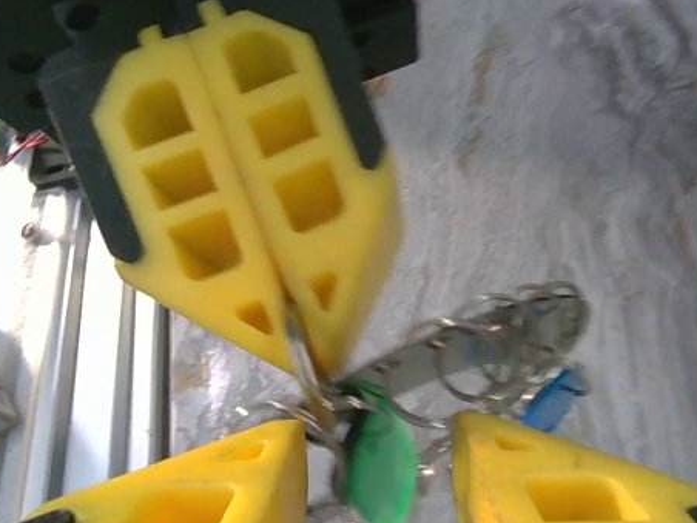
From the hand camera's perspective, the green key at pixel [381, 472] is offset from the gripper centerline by 0.4 inches down.
